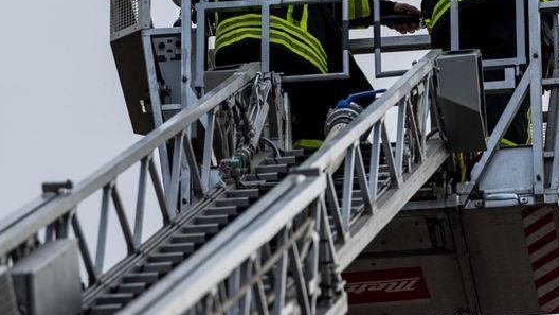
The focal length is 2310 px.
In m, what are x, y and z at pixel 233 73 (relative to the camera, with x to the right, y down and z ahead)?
(-0.26, -0.48, 13.22)

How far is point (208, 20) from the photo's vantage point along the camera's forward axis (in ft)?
47.3

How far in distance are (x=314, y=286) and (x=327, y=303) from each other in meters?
0.15

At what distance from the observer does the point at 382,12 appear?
15.3 metres

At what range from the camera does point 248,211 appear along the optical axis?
33.2 ft

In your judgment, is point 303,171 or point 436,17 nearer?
point 303,171

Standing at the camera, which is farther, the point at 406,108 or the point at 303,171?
the point at 406,108

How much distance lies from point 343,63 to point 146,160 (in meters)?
2.95

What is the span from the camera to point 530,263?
13.9m

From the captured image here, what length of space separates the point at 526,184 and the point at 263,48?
177 centimetres

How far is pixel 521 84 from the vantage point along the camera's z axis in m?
13.7

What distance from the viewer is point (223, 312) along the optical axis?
30.3 ft

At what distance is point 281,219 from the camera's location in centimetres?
990

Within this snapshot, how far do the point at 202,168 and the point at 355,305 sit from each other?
100 inches

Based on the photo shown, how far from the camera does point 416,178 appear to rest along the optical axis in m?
12.5

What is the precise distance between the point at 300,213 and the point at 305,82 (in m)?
3.70

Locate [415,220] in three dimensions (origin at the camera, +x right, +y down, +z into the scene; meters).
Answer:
(0.79, 0.36, 13.51)

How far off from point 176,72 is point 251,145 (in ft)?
5.43

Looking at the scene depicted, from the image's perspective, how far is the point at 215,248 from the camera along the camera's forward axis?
31.2 ft

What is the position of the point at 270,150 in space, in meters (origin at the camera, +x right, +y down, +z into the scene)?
(-0.05, -0.04, 13.01)

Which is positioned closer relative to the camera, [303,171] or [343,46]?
[303,171]
